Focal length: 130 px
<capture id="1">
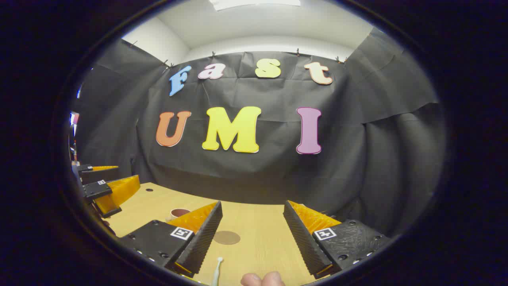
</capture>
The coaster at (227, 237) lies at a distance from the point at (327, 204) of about 63.5 cm.
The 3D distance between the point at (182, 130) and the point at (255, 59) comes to 85.0 cm.
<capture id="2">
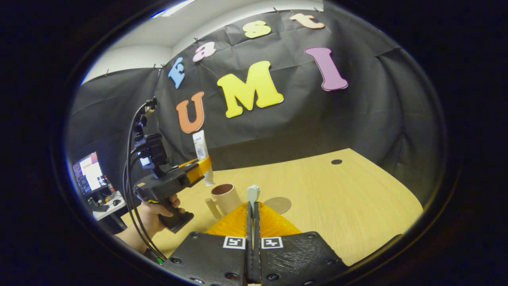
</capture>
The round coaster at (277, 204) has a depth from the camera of 34.2 cm.
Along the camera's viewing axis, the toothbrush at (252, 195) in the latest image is 13.9 cm out.
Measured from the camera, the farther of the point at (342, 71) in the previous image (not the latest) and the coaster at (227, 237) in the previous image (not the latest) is the point at (342, 71) in the previous image (not the latest).
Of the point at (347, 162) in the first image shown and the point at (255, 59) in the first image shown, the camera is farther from the point at (255, 59) in the first image shown.
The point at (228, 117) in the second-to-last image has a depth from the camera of 74.7 cm.
